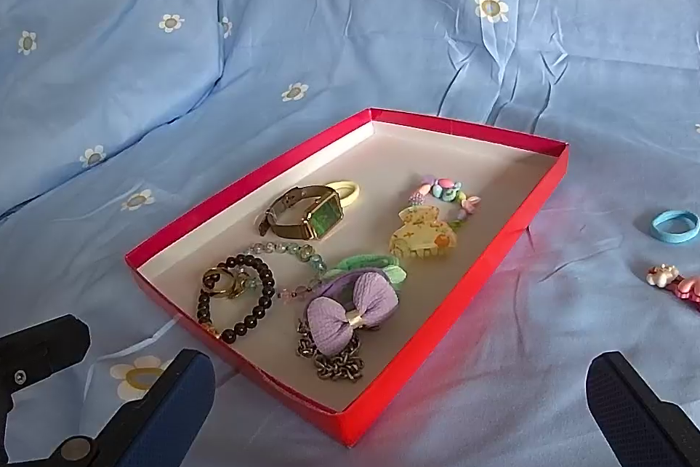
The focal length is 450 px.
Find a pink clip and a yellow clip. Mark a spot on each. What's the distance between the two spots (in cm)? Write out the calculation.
Pink clip: pixel (690, 292), depth ≈ 20.9 cm
Yellow clip: pixel (421, 234), depth ≈ 27.3 cm
Gap in the image plane ≈ 15.2 cm
Depth gap = 27.3 − 20.9 = 6.4 cm
Distance = √(gap in the image plane² + depth gap²) = √(15.2² + 6.4²) = 16.5 cm
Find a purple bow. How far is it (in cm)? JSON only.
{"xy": [352, 310], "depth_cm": 21.7}
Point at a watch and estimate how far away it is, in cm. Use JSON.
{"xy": [309, 216], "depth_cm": 30.2}
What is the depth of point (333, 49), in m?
0.662
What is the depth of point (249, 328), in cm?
24.2
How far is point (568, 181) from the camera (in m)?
0.352
